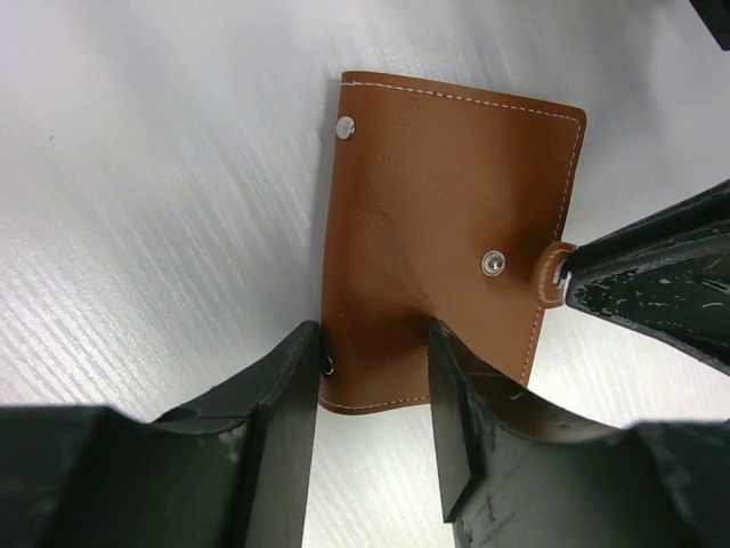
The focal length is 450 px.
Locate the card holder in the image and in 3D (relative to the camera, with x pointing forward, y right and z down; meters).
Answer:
[445, 217], at (0.149, 0.025, -0.019)

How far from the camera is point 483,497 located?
6.6cm

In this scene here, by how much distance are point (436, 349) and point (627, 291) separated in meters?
0.06

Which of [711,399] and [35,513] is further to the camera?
[711,399]

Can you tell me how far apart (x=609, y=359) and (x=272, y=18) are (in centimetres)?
18.6

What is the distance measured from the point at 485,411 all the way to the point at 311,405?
0.183 feet

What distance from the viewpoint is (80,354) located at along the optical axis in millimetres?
132

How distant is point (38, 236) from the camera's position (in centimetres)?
12.2

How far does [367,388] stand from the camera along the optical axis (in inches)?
6.18

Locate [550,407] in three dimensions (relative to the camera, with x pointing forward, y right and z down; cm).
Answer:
(7.8, 3.2, 2.3)

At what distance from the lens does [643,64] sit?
16.4 cm

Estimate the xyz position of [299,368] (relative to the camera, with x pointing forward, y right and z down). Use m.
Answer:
(0.104, -0.017, 0.022)

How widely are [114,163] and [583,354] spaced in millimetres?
187

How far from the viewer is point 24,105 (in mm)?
114

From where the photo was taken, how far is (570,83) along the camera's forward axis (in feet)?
0.52

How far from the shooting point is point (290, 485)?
0.298 ft

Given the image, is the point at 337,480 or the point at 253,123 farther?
the point at 337,480

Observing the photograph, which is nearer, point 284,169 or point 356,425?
point 284,169
